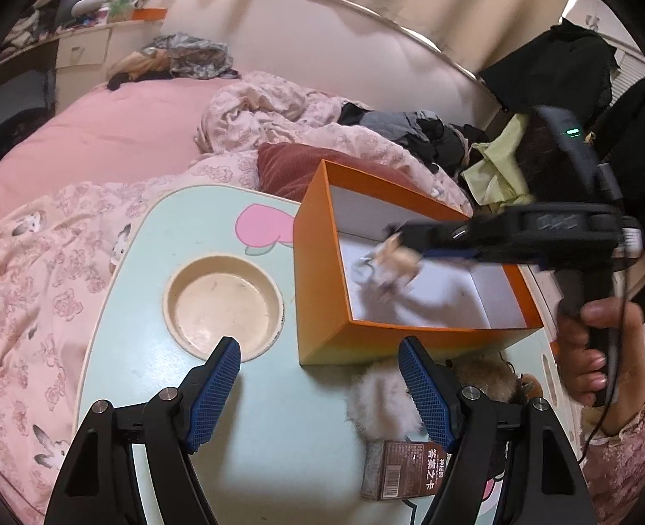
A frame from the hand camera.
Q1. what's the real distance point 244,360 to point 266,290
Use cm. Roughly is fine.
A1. 6

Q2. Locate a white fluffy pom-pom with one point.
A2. 379,403

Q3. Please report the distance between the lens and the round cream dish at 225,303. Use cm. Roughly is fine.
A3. 17

